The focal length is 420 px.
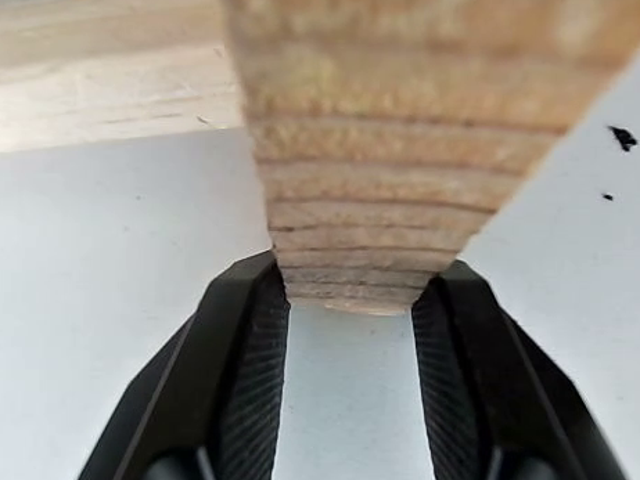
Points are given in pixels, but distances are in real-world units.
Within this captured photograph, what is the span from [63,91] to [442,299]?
0.280 feet

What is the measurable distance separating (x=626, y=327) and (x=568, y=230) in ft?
0.074

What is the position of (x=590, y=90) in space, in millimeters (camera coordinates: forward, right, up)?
(37, 25, 14)

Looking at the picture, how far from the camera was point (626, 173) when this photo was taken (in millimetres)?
95

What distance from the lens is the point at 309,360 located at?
8.6 centimetres

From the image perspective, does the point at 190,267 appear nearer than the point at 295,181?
No

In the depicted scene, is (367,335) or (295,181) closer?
(295,181)

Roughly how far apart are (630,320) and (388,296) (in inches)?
1.99

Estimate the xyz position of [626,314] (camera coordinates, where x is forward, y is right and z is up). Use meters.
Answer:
(0.084, 0.063, -0.015)

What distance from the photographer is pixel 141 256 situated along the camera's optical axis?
0.316 ft

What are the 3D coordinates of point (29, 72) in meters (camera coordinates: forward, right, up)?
(0.084, -0.056, 0.033)

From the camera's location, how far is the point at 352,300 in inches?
3.36

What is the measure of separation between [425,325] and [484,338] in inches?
0.59

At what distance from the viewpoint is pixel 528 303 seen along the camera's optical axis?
0.086 m

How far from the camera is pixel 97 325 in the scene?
0.093 m

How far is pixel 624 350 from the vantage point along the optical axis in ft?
0.268

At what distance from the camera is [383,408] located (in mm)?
80

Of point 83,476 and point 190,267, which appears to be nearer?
point 83,476

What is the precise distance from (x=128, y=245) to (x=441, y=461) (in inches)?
3.05

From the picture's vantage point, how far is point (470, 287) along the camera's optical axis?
0.071 m
